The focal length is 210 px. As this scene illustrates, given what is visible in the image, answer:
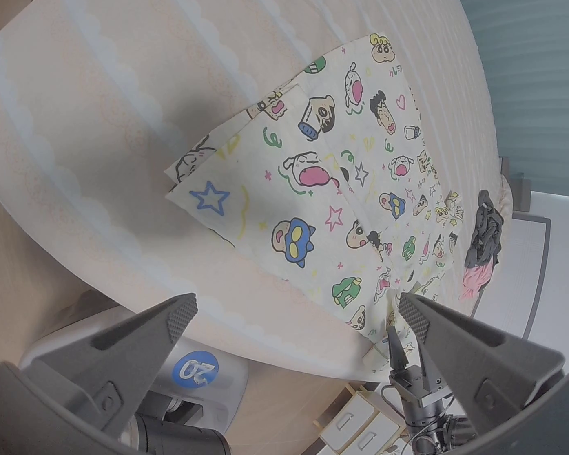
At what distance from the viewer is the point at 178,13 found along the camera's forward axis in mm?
106

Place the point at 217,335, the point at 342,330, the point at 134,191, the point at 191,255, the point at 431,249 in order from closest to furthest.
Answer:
the point at 134,191
the point at 191,255
the point at 217,335
the point at 342,330
the point at 431,249

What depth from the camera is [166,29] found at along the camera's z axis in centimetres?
10.7

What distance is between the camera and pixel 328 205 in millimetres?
199

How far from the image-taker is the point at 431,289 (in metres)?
0.428

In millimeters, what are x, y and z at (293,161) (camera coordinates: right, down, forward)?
(7, -55, 171)

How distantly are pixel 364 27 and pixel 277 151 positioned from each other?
0.243 metres

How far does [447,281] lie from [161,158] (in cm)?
76.1

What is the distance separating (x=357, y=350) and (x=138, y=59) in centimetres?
45.1

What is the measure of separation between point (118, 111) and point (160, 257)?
0.109 m

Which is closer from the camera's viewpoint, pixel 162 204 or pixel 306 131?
pixel 162 204

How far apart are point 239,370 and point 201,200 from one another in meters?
0.471

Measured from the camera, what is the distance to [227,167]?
0.454 ft

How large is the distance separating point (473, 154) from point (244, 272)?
809 mm

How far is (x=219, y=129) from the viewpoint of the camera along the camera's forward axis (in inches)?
5.63

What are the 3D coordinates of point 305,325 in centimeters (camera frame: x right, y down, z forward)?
(2.3, 11.5, 24.1)

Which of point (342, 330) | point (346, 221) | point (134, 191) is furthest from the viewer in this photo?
point (342, 330)

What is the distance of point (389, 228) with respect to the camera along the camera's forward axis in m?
0.287

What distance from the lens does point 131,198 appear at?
129 mm

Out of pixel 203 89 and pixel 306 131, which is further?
pixel 306 131

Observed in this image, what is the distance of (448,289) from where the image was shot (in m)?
0.588

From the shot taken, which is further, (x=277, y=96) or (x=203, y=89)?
(x=277, y=96)

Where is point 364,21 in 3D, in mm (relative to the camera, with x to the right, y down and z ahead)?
(109, -281, 196)
